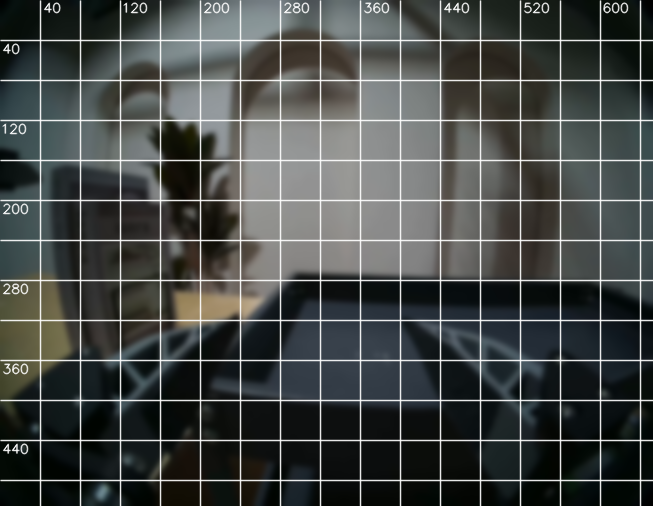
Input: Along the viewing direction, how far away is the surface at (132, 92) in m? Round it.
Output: 1.7 m.
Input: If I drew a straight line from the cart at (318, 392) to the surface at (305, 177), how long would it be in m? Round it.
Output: 1.6 m.
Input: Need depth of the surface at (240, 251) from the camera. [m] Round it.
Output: 1.8 m.
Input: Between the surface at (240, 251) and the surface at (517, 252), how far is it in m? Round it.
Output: 1.9 m.
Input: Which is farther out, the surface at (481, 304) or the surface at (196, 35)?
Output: The surface at (196, 35).
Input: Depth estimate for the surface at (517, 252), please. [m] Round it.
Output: 1.6 m.
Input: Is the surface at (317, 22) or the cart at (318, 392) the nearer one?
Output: The cart at (318, 392).
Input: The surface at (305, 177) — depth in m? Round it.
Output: 1.7 m.
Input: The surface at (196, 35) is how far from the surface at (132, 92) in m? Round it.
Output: 0.8 m.
